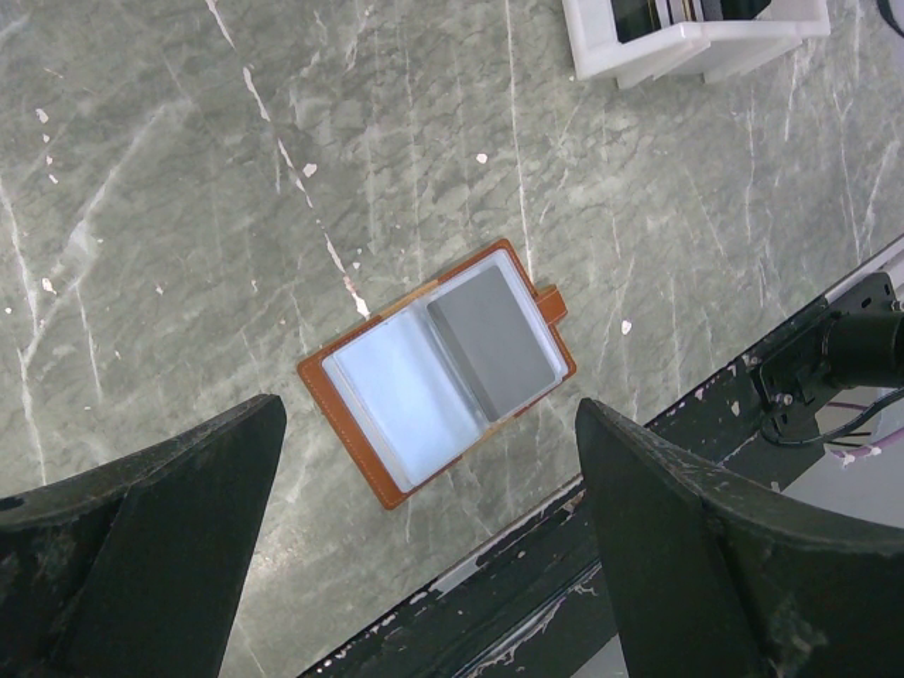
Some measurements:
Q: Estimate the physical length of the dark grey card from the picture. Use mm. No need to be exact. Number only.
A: 85
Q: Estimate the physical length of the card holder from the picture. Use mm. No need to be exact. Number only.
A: 167
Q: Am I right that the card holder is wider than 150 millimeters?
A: Nope
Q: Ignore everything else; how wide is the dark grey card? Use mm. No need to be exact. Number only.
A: 54
